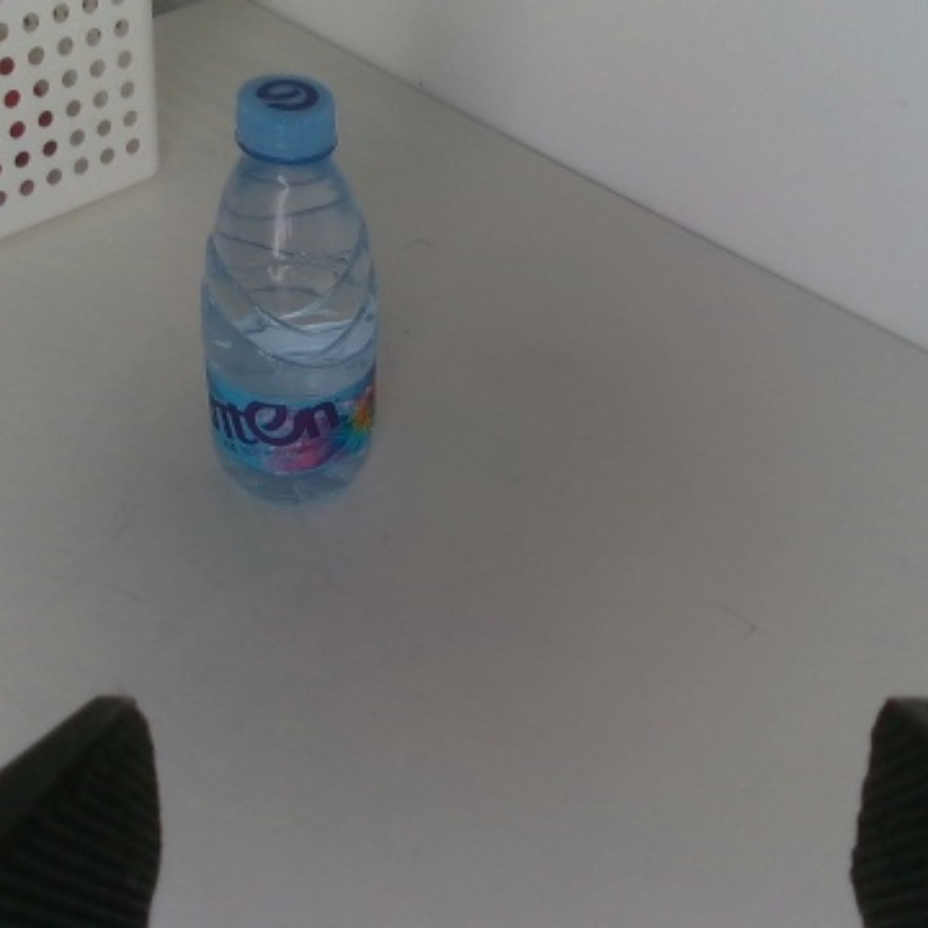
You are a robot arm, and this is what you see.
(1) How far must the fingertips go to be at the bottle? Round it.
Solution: 12 inches
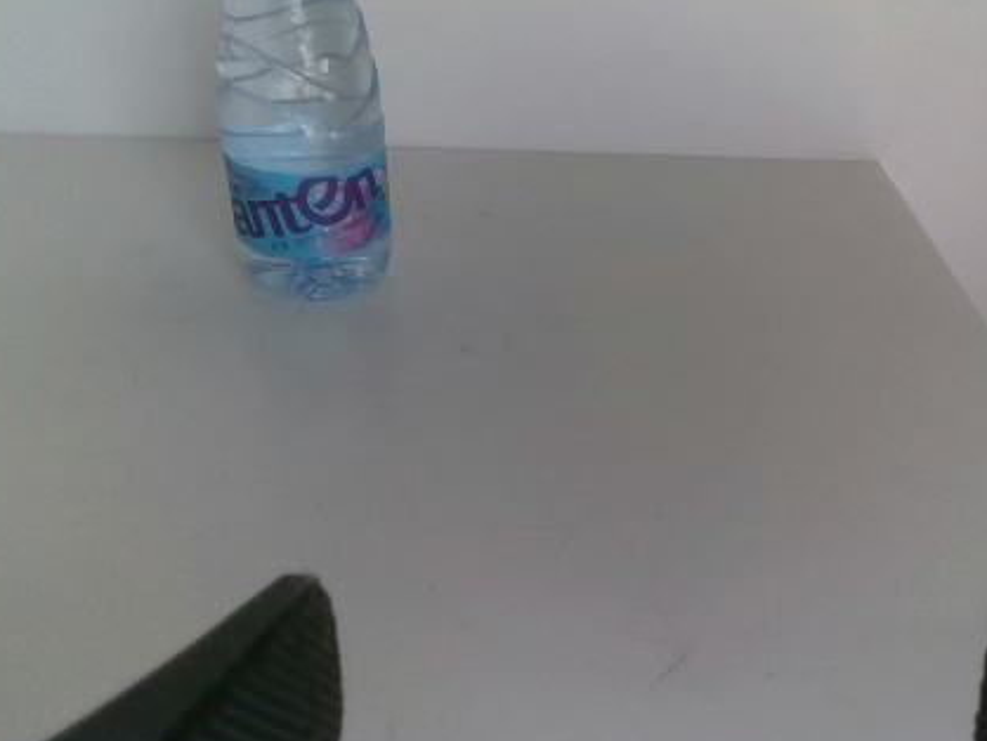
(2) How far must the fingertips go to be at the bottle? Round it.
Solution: 14 inches
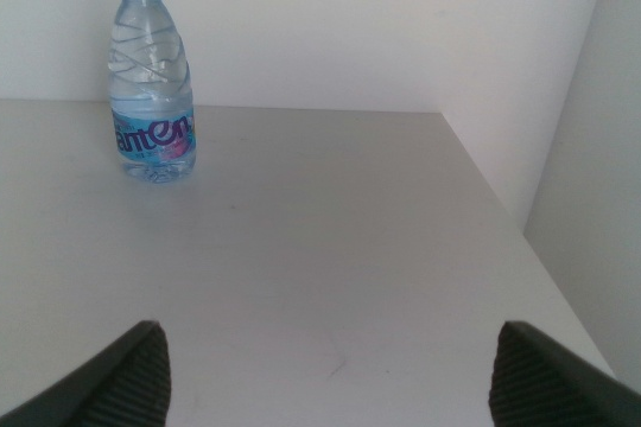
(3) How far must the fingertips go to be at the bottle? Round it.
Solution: 14 inches
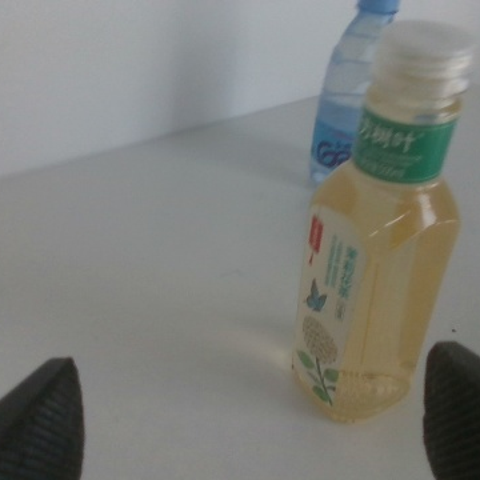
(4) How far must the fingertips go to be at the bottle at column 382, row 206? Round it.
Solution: 6 inches
